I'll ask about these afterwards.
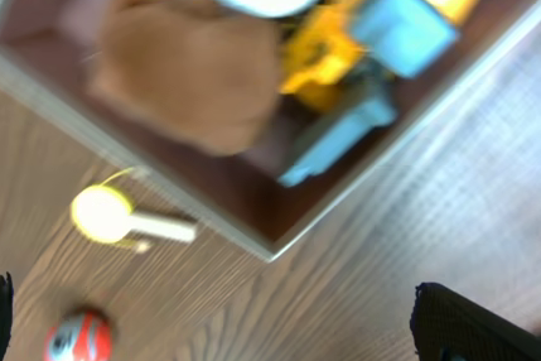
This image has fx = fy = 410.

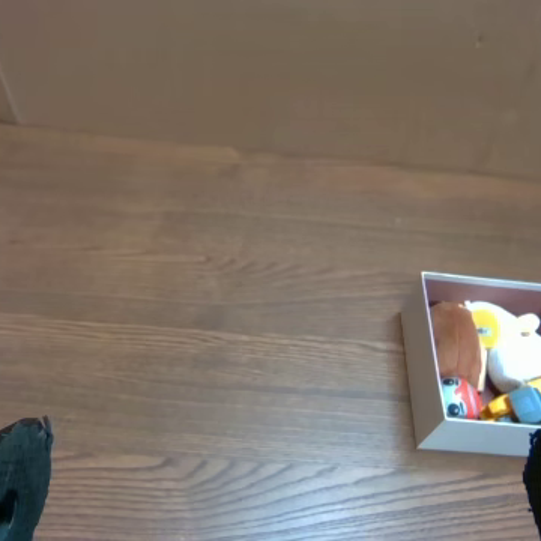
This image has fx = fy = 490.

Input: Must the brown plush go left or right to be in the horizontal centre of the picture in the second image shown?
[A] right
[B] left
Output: B
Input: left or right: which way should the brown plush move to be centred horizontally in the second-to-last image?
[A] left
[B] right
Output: B
